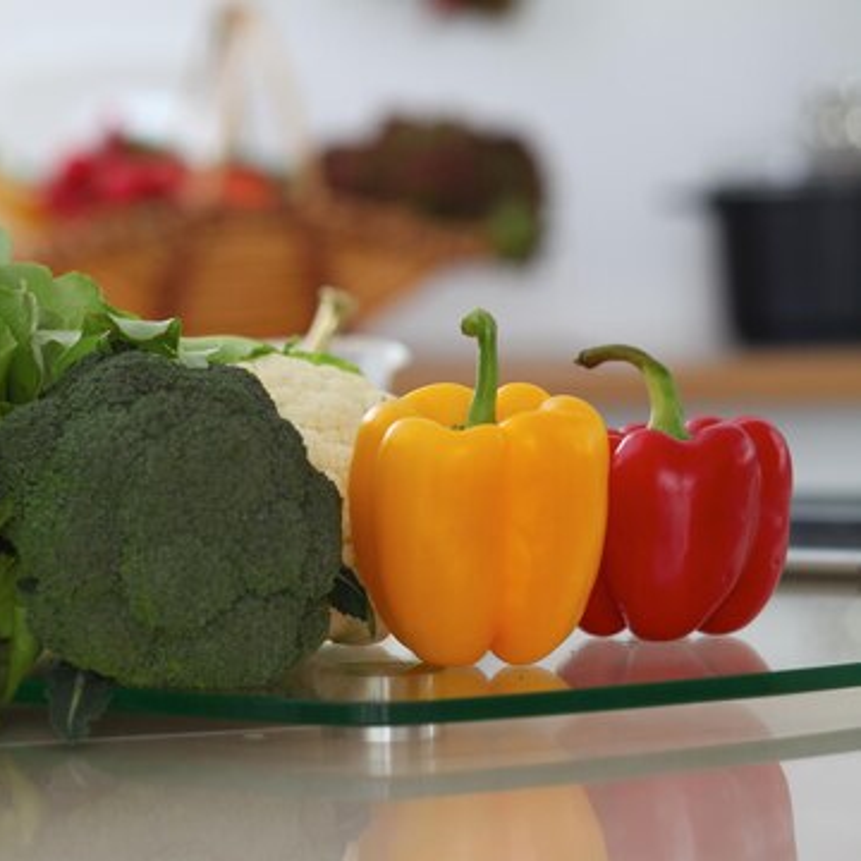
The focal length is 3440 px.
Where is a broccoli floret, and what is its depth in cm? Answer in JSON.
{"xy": [166, 524], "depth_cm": 112.0}
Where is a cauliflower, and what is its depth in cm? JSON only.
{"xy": [324, 424], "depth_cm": 125.6}
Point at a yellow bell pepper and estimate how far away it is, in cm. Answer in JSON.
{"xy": [479, 513], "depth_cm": 119.1}
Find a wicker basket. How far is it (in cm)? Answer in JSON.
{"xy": [257, 259], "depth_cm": 246.6}
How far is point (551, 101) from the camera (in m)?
3.084
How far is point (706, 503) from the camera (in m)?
1.240
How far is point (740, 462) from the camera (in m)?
1.245
